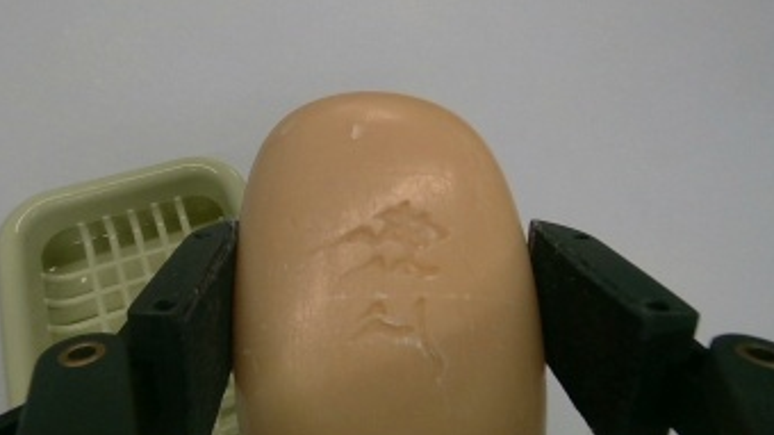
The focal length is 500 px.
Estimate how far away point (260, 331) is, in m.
0.08
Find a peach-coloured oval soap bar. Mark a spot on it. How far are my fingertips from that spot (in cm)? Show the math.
Where the fingertips would meet: pixel (374, 260), depth ~ 11.4 cm
Peach-coloured oval soap bar: pixel (390, 356), depth ~ 7.4 cm
Forward = object depth - fingertip depth = 7.4 - 11.4 = -4.0 cm
Right of the fingertips ~ -0.1 cm
Down from the fingertips ~ 1.2 cm
Straight-line distance = sqrt(forward**2 + right**2 + down**2) = sqrt((-4.0)**2 + (-0.1)**2 + 1.2**2) = 4.2 cm
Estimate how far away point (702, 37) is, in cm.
31.5
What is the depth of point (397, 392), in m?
0.07
